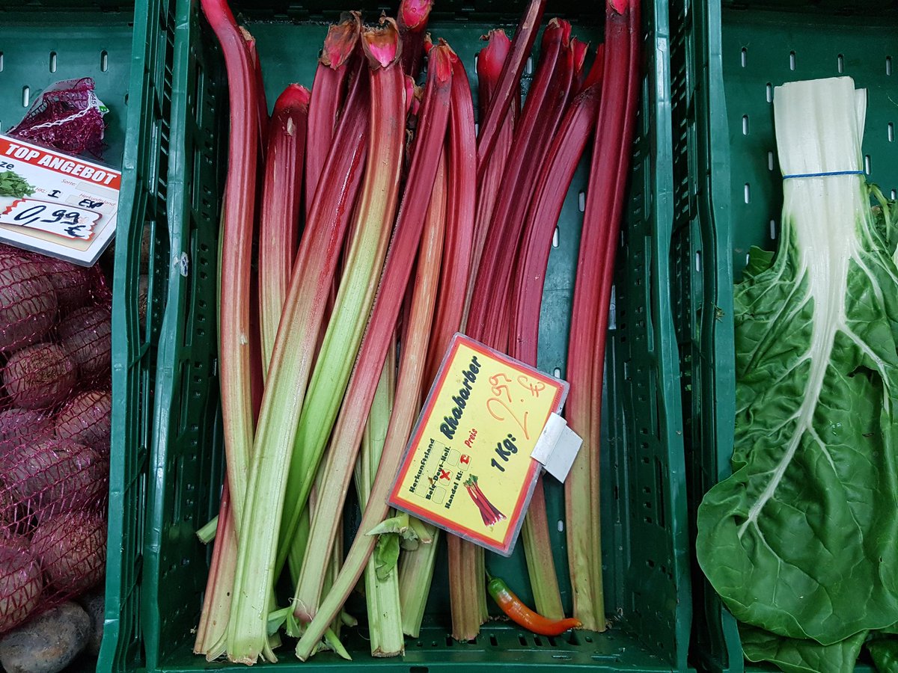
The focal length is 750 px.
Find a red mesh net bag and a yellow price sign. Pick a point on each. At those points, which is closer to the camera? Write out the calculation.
Red mesh net bag: pixel (66, 118), depth: about 70.3 cm
Yellow price sign: pixel (477, 445), depth: about 59.6 cm
Comparison: 59.6 < 70.3
Answer: yellow price sign
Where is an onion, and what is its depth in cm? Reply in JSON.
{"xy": [72, 550], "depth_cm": 59.5}
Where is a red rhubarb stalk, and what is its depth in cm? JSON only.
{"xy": [377, 493], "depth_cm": 60.3}
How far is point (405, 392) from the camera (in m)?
0.62
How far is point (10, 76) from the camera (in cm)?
76.7
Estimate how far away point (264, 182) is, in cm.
66.8
